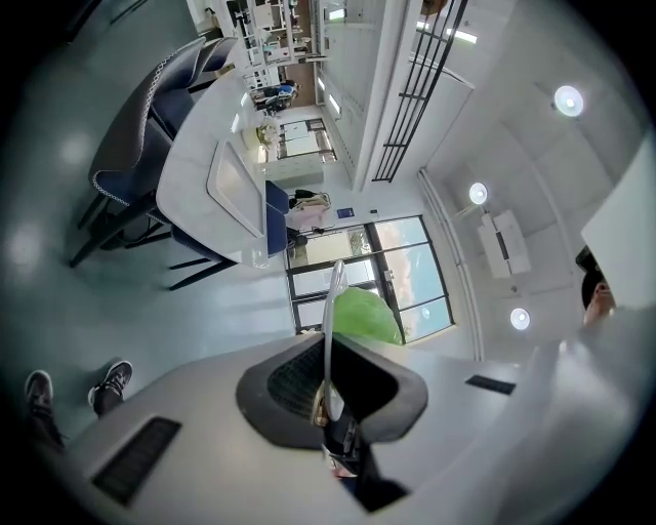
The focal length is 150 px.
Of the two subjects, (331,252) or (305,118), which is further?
(305,118)

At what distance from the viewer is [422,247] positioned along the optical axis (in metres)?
4.279

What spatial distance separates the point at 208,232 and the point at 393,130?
4.060 metres

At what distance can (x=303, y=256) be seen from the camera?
416.1cm

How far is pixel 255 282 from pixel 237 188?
6.836 ft

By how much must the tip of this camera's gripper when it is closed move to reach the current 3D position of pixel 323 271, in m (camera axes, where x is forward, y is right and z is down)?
(4.055, -0.113, 0.257)

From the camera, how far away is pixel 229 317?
4.866ft

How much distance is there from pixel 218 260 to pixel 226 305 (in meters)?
1.032

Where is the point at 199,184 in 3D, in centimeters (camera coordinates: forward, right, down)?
(31.9, -33.9, -20.1)

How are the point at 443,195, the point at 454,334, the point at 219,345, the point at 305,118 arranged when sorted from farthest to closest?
the point at 305,118, the point at 443,195, the point at 454,334, the point at 219,345

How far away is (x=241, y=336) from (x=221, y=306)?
469 millimetres

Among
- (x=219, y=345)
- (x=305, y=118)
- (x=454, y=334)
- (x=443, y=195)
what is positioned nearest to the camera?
(x=219, y=345)

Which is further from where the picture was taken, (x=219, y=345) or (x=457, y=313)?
(x=457, y=313)

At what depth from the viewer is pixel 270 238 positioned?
34.72 inches

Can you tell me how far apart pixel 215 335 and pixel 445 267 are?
5.390m

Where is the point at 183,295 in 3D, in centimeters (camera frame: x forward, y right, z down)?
(93.9, -111.6, 28.2)

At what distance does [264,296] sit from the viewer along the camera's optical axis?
254.5 centimetres

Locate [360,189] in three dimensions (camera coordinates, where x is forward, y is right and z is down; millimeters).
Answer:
(4343, 984, -2108)

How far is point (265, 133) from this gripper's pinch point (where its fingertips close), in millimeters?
898

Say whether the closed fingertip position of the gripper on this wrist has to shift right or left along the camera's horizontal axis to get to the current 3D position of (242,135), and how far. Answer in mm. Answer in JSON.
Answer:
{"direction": "left", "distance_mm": 441}

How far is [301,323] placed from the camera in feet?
12.899

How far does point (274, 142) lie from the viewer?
2.245ft

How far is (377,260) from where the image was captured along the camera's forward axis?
4.148 m

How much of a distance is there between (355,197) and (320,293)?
2933 millimetres

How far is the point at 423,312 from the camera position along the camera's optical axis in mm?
3859

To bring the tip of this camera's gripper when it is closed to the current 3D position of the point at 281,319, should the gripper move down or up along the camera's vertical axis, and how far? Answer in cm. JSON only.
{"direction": "down", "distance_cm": 118.8}

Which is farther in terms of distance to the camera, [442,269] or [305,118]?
[305,118]
